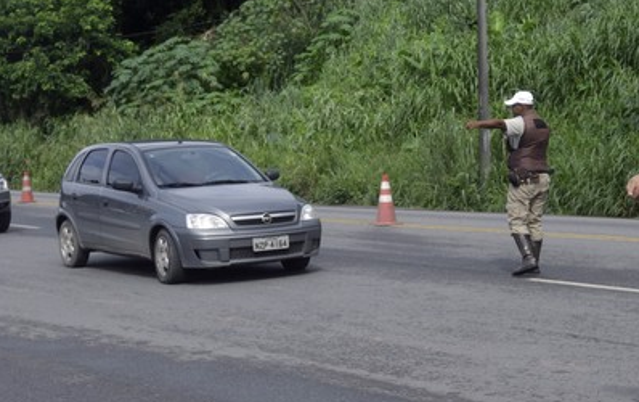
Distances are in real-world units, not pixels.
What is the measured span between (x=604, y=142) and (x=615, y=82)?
3.46m

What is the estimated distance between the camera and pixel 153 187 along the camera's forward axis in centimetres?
1352

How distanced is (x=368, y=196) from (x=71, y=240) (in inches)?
499

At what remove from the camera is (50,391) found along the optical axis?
7.79 metres

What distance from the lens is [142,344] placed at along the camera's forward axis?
947cm

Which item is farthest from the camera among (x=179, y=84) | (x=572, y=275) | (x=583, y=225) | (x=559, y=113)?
(x=179, y=84)

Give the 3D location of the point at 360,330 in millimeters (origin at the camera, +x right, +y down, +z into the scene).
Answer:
(325, 1024, 9853)

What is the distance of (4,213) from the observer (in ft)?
64.9

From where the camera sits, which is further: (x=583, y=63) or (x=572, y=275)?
(x=583, y=63)

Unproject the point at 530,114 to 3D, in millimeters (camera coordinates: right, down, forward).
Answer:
(2175, -885, 12760)

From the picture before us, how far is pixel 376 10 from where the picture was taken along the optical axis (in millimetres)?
39999

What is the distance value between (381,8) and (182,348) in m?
31.5

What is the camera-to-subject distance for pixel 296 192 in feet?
96.1

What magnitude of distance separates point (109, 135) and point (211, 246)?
14.3m

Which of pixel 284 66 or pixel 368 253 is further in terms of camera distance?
pixel 284 66

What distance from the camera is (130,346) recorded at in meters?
9.41

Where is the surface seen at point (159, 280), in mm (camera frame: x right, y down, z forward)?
(-1686, 839, 13165)

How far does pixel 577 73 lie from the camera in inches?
1167

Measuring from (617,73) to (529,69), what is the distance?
2656 millimetres

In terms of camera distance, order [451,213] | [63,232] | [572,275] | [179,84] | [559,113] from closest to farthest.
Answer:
[572,275], [63,232], [451,213], [559,113], [179,84]

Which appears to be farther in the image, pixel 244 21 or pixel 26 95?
pixel 244 21

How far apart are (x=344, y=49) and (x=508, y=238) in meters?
22.5

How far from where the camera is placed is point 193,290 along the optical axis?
1250cm
